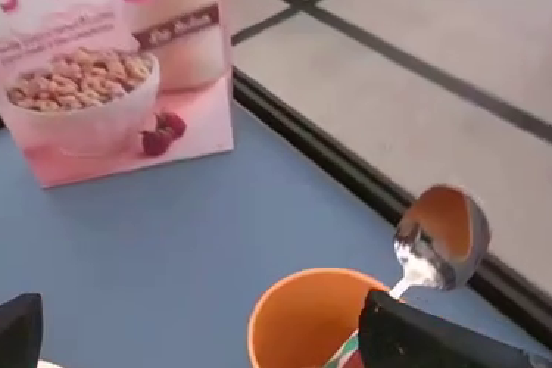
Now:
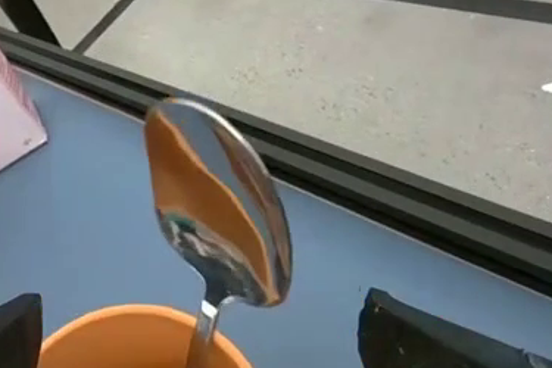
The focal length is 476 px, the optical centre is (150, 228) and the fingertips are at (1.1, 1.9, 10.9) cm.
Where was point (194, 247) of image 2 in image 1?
[418, 248]
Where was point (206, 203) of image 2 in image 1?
[452, 236]
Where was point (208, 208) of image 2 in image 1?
[451, 238]
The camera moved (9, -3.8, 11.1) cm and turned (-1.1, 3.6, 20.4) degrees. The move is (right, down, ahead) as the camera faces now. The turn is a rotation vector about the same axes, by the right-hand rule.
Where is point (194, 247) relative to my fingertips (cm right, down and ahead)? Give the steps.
Match in image 1: (418, 248)
Lens distortion: small
With the camera's turn undone = (418, 248) rotated by (1.1, -3.6, -20.4) degrees = (370, 152)
Shift in x = 370 - 194 = 176 px
Pixels from centre = 370 - 150 = 220 px
Depth = (focal length * move right - pixels from centre * move ahead) / shift = (476 * 9 - 220 * 11.1) / 176 = (4284 - 2442) / 176 = 1842 / 176 = 10.5 cm
Right of the camera = (x - centre x) * depth / focal length = (194 - 150) * 10.5 / 476 = 1.0 cm
Down from the camera = (y - centre y) * depth / focal length = (247 - 228) * 10.5 / 476 = 0.4 cm
Offset = (right, down, depth) - fingertips = (1.0, 0.4, 10.5) - (1.1, 1.9, 10.9) = (-0.1, -1.5, -0.4) cm
If I closed now, would that point be between the fingertips? maybe
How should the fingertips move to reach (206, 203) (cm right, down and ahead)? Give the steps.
Match in image 1: (452, 236)
Lens distortion: small
With the camera's turn undone = (452, 236) rotated by (1.1, -3.6, -20.4) degrees = (396, 130)
Shift in x = 396 - 206 = 190 px
Pixels from centre = 396 - 150 = 246 px
Depth = (focal length * move right - pixels from centre * move ahead) / shift = (476 * 9 - 246 * 11.1) / 190 = (4284 - 2730.6) / 190 = 1553.4 / 190 = 8.2 cm
Right of the camera = (x - centre x) * depth / focal length = (206 - 150) * 8.2 / 476 = 1.0 cm
Down from the camera = (y - centre y) * depth / focal length = (203 - 228) * 8.2 / 476 = -0.4 cm
Offset = (right, down, depth) - fingertips = (1.0, -0.4, 8.2) - (1.1, 1.9, 10.9) = (-0.1, -2.3, -2.7) cm
If I closed now, would that point be between the fingertips? no
